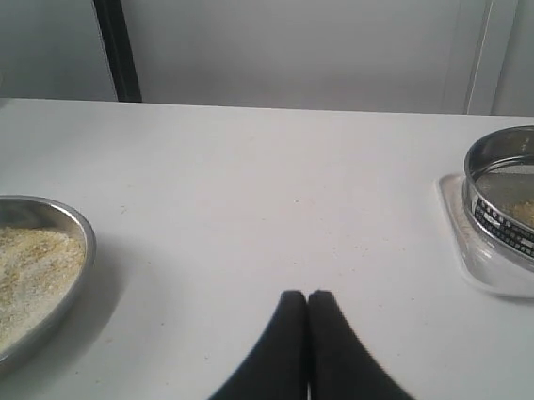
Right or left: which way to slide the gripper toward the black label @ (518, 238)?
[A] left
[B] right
[B] right
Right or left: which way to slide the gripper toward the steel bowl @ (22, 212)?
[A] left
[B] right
[A] left
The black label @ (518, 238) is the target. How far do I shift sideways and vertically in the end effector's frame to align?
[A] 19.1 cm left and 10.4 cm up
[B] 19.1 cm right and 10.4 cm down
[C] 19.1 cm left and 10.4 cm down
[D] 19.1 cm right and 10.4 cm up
[B] 19.1 cm right and 10.4 cm down
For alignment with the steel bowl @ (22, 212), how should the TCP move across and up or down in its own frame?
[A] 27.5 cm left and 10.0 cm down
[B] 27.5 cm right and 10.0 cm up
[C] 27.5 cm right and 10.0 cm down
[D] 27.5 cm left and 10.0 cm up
[A] 27.5 cm left and 10.0 cm down
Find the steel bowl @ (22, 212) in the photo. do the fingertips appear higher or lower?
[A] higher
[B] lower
[B] lower
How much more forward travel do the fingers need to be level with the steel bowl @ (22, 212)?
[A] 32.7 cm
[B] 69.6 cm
[A] 32.7 cm
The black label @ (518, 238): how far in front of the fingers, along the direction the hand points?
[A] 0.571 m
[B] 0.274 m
[B] 0.274 m
